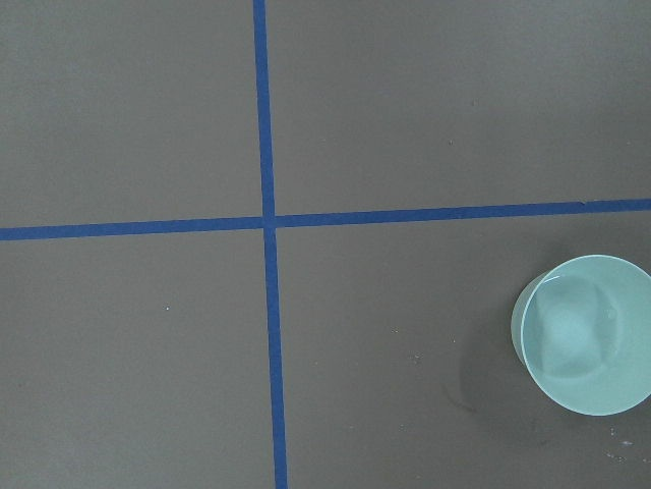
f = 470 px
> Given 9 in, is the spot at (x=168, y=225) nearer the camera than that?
no
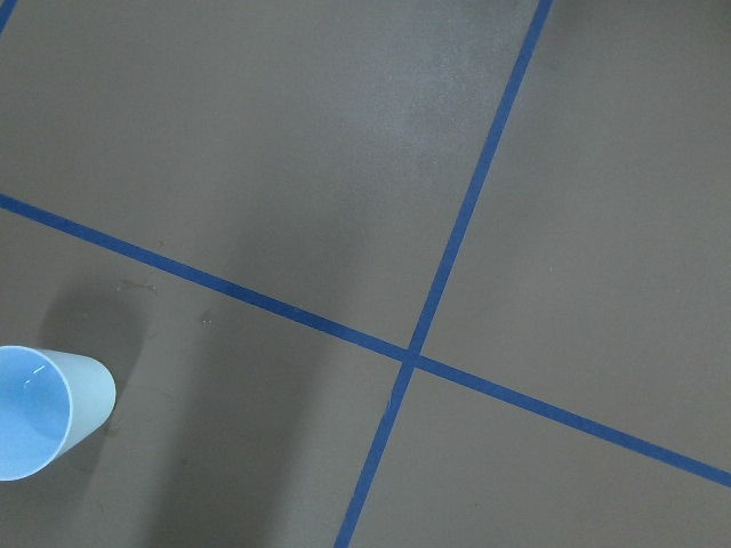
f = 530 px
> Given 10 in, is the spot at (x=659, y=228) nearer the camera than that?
no
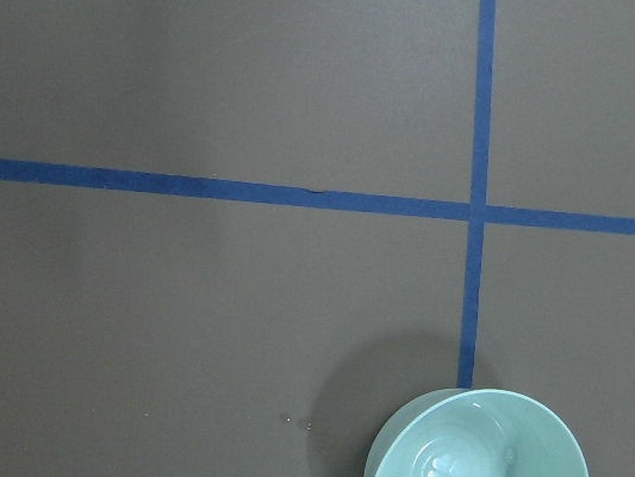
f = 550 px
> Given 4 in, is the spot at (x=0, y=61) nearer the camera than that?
no
